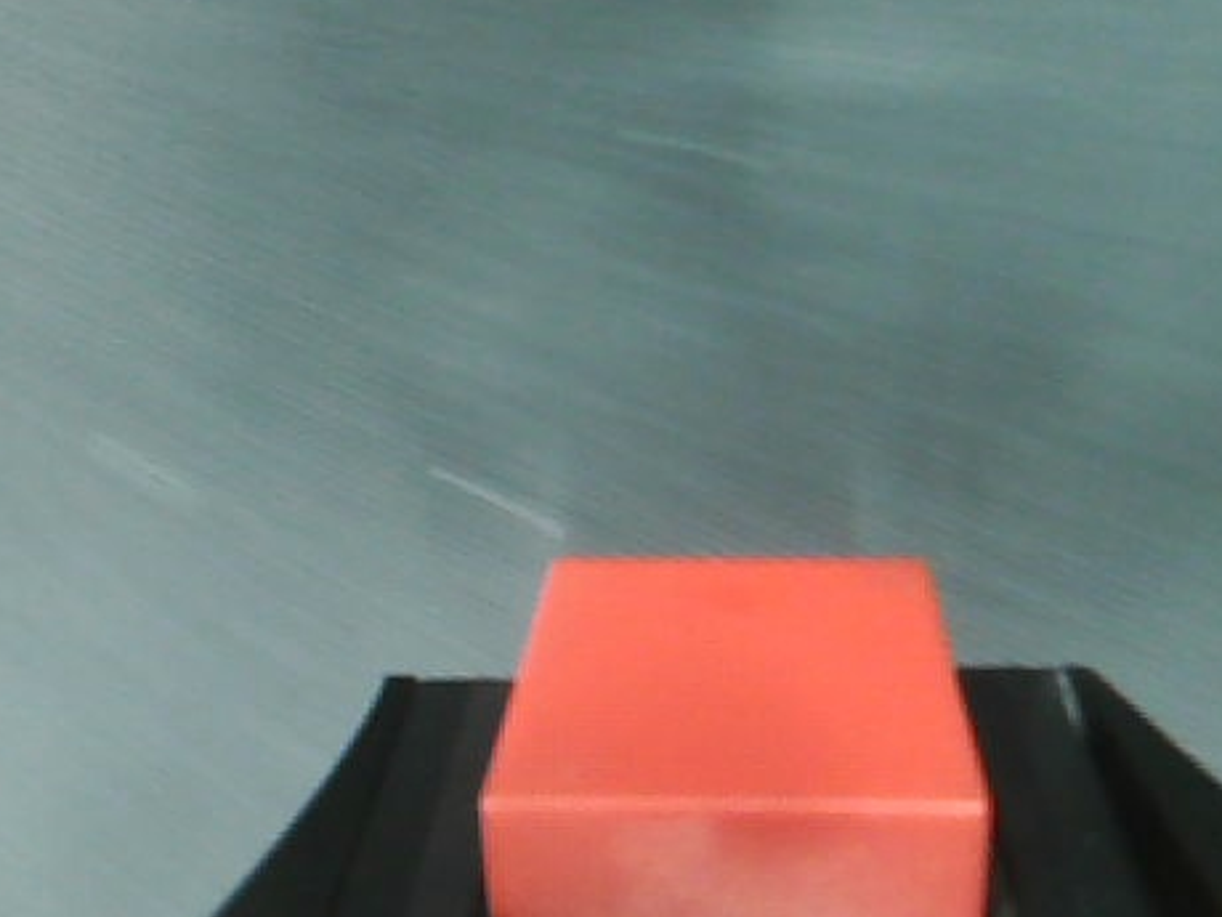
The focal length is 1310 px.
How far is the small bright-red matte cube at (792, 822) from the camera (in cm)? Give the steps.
Real size ≈ 3.3 cm
Opposite edges: (484, 822), (986, 822)
Size in the image = 986 - 484 = 502 px
Distance = focal length · real size / size in the image = 1310 · 3.3 / 502 = 8.6 cm
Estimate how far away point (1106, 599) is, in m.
0.145
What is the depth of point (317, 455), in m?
0.146
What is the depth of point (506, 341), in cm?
14.1
